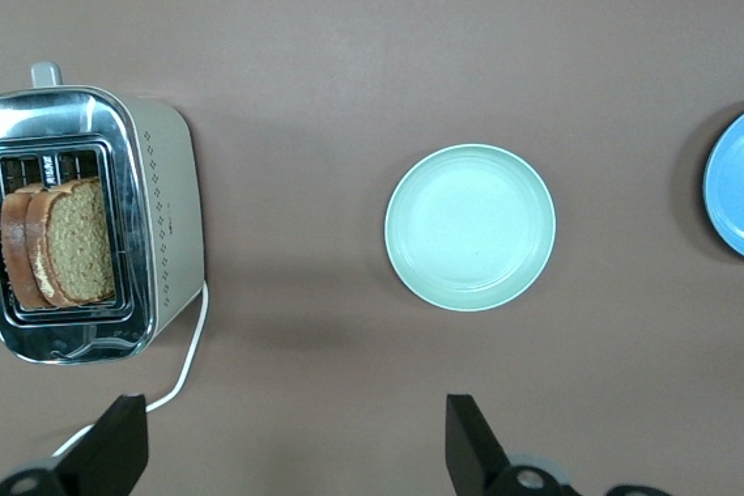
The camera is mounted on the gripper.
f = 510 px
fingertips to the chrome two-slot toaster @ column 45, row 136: 9 in left, 4 in up, 11 in forward.
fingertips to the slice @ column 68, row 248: 8 in left, 0 in up, 10 in forward.
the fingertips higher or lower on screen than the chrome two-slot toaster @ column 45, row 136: Lower.
